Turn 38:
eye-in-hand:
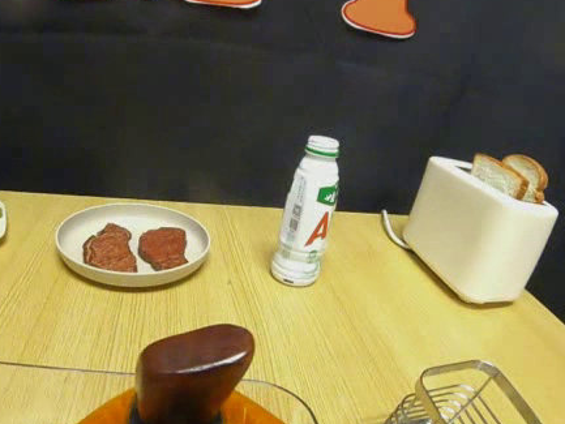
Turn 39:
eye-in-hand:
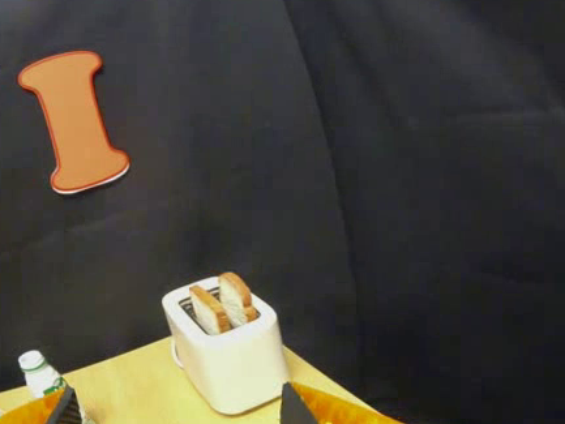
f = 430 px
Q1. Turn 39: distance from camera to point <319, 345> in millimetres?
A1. 1113

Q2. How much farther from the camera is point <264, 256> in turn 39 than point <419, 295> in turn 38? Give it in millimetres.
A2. 467

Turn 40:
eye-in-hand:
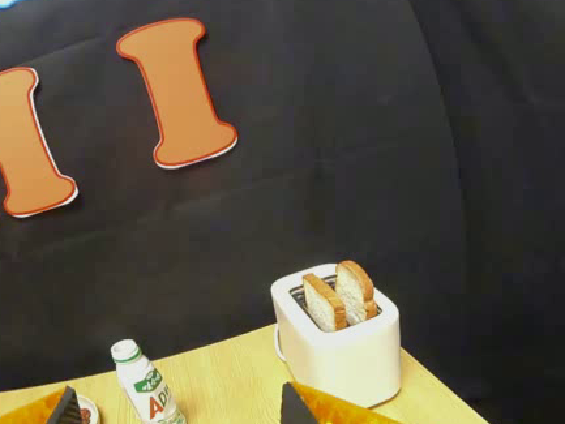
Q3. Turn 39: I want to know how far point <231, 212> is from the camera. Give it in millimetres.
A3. 943

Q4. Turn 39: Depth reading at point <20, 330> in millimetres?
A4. 724

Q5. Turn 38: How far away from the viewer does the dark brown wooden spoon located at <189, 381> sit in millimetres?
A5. 95

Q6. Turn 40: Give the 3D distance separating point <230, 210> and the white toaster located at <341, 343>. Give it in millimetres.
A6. 436

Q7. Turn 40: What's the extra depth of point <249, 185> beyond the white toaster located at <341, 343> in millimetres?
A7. 364

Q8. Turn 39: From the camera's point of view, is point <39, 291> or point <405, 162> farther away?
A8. point <405, 162>

